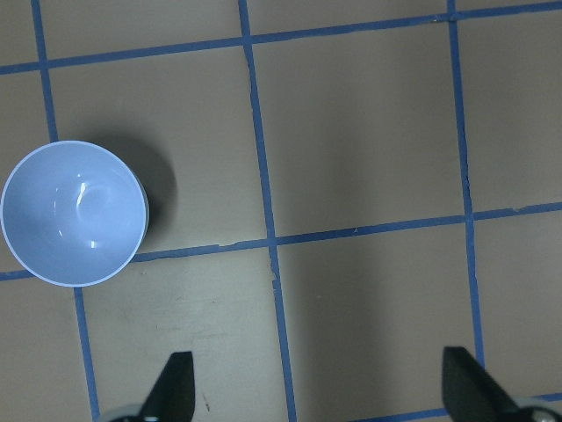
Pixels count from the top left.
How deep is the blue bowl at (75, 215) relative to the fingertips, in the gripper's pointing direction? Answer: Roughly 320 millimeters
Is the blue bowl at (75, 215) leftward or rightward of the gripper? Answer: Left
